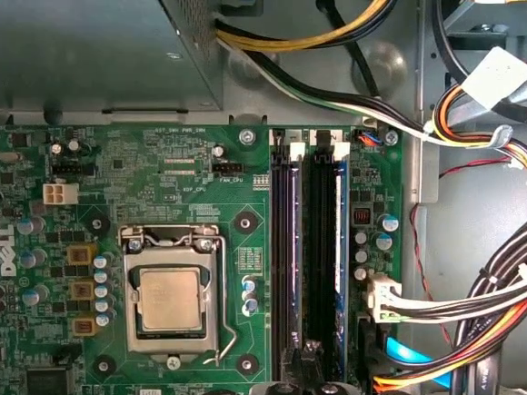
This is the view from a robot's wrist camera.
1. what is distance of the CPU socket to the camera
Roughly 182 mm
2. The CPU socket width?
Roughly 50 mm
